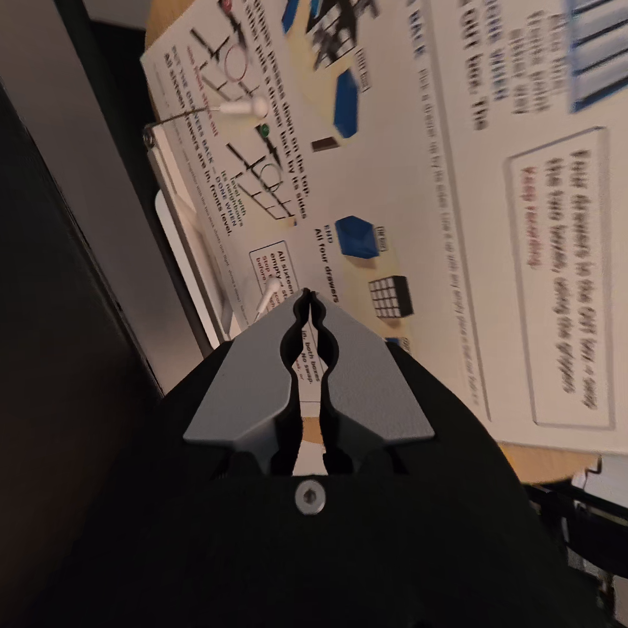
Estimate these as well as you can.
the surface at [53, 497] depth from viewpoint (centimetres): 10
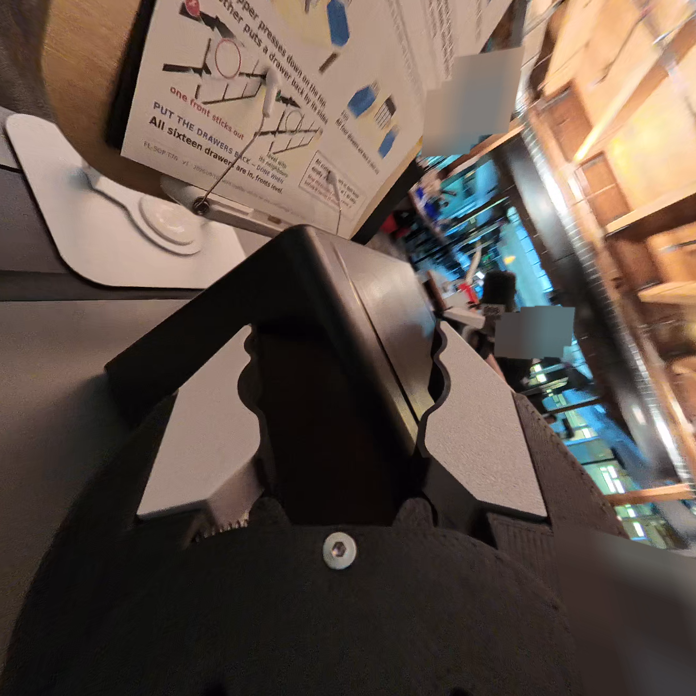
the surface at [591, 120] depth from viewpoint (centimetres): 473
